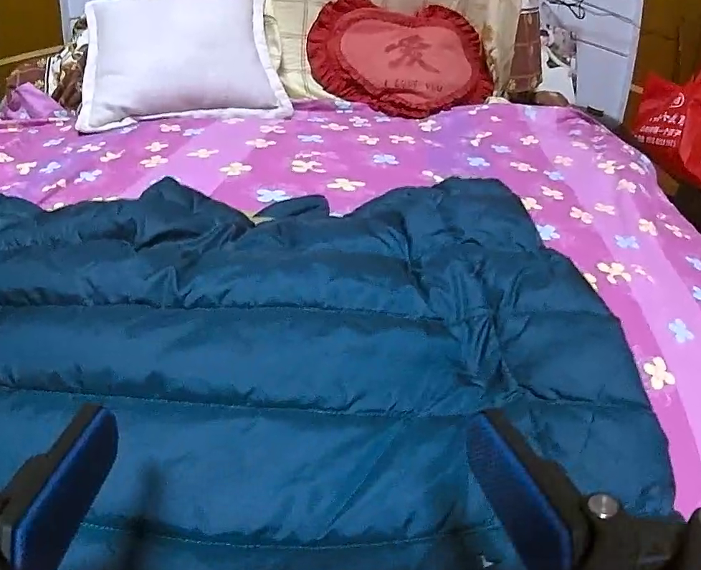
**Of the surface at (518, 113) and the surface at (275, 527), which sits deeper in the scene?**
the surface at (518, 113)

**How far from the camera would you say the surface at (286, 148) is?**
61.9 centimetres

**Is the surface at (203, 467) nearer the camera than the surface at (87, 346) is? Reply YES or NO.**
YES

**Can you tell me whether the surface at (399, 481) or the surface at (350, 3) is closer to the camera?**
the surface at (399, 481)

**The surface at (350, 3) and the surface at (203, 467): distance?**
108.7 centimetres

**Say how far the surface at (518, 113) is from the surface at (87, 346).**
97.5 centimetres

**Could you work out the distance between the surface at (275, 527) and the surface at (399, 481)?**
4.9 centimetres

